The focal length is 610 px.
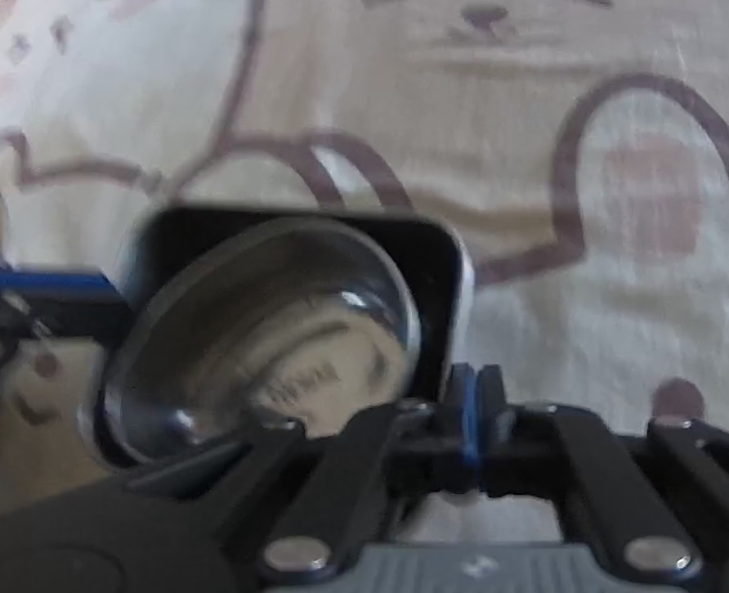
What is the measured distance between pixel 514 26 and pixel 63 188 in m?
0.272

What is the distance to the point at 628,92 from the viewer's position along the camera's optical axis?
0.807ft

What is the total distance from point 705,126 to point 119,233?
0.957ft

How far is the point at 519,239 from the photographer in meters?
0.238

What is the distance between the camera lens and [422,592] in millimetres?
53

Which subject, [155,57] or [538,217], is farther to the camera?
[155,57]

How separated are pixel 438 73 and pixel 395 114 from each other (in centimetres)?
3.0

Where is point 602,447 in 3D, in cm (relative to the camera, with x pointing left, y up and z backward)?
(-3.4, -2.3, -8.1)

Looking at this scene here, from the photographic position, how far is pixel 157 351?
20.1 centimetres

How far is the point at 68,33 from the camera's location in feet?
1.295

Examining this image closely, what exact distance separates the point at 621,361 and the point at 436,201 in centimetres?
10.2

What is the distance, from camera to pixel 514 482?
96 millimetres

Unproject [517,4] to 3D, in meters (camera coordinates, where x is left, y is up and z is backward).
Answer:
(-0.076, 0.151, -0.282)

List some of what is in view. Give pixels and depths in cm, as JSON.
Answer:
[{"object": "black dish", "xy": [433, 256], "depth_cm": 16.9}, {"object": "steel bowl", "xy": [280, 330], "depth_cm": 20.1}]

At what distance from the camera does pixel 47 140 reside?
13.88 inches

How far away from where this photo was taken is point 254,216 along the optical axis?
0.628ft

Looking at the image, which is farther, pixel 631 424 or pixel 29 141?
pixel 29 141

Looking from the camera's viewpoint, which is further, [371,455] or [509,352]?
[509,352]
